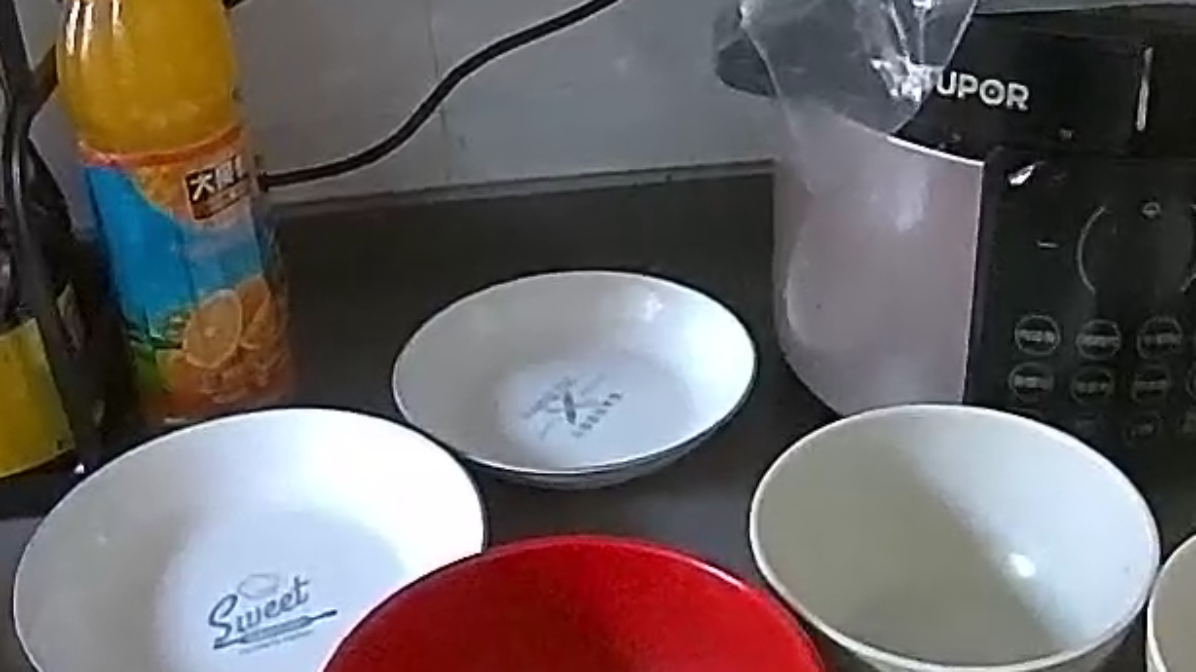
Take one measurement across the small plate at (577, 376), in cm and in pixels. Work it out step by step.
True span ≈ 18.1 cm
Edge pixels: (392, 379), (754, 379)
Apparent span = 754 - 392 = 362 px
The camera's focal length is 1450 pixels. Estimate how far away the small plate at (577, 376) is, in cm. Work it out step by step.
Distance from the camera = focal length * true span / apparent span = 1450 * 18.1 / 362 = 72.5 cm
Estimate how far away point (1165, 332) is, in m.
0.556
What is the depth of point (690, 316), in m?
0.752
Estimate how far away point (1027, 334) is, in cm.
56.8
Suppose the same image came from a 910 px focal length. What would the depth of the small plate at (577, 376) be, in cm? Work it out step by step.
Distance from the camera = focal length * true span / apparent span = 910 * 18.1 / 362 = 45.5 cm
